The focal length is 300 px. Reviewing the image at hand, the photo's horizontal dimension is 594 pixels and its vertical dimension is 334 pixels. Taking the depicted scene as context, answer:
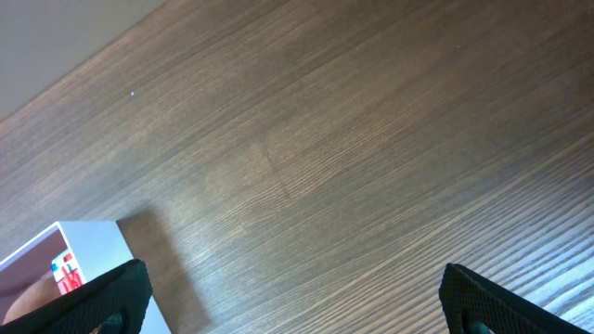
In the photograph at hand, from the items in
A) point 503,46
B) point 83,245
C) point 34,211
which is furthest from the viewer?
point 34,211

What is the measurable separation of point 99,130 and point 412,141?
0.461m

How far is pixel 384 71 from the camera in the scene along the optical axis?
40.4 centimetres

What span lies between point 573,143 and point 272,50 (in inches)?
15.62

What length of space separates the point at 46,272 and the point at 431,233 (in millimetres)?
531

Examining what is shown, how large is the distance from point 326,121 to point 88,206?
37.1 centimetres

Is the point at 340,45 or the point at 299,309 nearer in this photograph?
the point at 299,309

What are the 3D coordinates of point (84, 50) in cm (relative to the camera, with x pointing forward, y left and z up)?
(48.3, 33.9, 18.7)

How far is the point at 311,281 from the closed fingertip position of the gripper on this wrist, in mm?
299

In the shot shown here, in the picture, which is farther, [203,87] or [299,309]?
[203,87]

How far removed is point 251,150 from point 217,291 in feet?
0.626

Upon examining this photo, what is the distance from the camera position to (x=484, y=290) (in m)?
0.074

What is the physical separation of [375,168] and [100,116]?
1.391ft

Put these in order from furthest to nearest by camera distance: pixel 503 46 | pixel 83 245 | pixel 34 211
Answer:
pixel 34 211, pixel 503 46, pixel 83 245

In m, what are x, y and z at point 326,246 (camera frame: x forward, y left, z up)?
(0.377, -0.040, -0.101)

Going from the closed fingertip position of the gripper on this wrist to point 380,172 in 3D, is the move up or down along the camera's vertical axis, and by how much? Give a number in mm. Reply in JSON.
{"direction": "up", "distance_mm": 27}

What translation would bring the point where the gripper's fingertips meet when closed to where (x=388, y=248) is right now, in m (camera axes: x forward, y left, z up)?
(0.270, -0.114, -0.065)

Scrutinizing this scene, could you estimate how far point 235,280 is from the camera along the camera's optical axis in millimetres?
388

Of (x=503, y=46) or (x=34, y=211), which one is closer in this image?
(x=503, y=46)

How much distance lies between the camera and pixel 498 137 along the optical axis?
36.5 centimetres

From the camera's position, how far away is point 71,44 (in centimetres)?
46.4

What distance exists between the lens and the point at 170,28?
1.564ft

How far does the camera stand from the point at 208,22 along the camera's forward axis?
0.467 m

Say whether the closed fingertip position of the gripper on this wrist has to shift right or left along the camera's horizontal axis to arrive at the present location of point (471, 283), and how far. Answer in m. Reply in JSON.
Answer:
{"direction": "right", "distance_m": 0.047}

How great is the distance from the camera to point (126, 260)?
15.76 inches

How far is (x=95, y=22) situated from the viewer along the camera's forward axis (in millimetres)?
455

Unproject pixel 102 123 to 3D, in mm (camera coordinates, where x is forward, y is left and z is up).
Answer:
(466, 299, 66)
